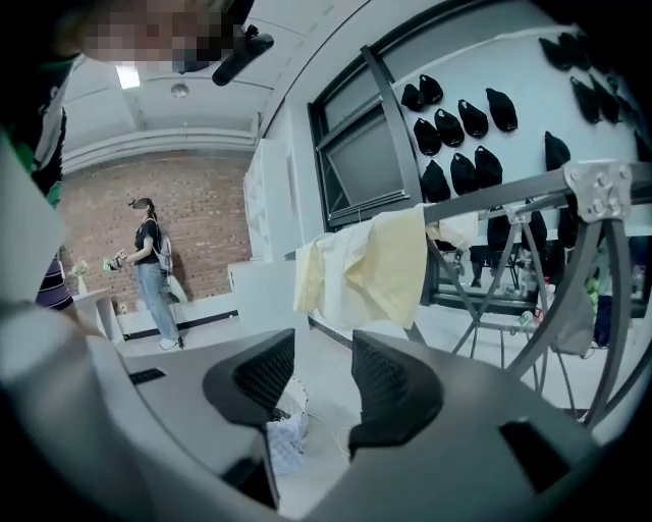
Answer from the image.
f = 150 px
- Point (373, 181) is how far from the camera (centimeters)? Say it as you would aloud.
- one hundred thirty centimetres
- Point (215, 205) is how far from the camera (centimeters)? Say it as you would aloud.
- one hundred eighty-eight centimetres
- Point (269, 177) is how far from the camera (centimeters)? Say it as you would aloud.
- one hundred twenty-five centimetres
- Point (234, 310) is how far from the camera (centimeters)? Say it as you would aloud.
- two hundred two centimetres
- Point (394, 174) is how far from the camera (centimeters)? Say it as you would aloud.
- one hundred twelve centimetres
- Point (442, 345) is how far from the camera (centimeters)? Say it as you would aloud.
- fifty-six centimetres
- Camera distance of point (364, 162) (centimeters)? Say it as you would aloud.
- one hundred twenty-eight centimetres
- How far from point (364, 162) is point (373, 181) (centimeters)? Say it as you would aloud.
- twenty-one centimetres
